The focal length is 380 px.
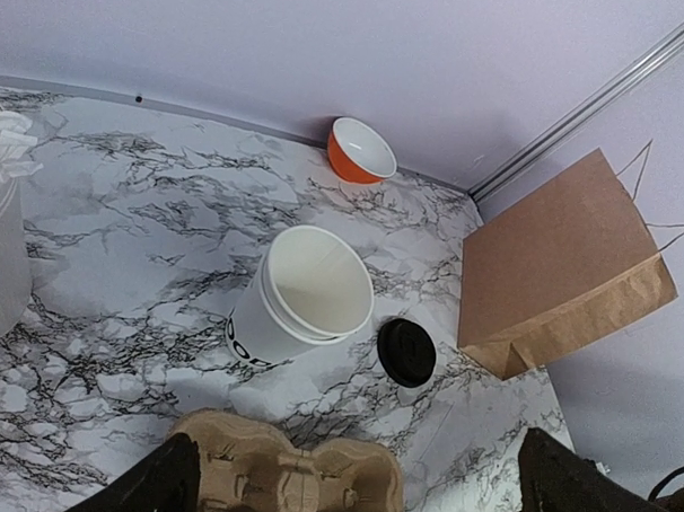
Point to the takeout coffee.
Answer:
(291, 302)

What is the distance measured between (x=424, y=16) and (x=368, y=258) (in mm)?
344

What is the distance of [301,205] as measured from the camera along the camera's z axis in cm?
48.8

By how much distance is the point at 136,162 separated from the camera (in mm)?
365

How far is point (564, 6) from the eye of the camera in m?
0.441

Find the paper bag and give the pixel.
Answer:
[558, 263]

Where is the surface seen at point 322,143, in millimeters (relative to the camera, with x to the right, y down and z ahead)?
(-33, -185, 610)

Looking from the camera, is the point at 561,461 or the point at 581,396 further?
the point at 581,396

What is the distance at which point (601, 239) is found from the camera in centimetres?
41.2

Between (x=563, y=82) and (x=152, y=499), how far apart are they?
0.817 m

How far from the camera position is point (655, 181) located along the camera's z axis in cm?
56.9

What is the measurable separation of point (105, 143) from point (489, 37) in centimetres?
54.3

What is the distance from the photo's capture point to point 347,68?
491 mm

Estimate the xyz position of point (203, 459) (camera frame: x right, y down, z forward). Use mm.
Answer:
(-111, 161, 261)

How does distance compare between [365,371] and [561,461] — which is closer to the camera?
[561,461]

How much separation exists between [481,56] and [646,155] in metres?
0.415

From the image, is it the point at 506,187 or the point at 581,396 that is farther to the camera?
the point at 506,187

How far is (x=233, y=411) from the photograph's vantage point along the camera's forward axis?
30.2 cm

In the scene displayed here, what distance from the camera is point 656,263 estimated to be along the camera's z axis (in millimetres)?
372
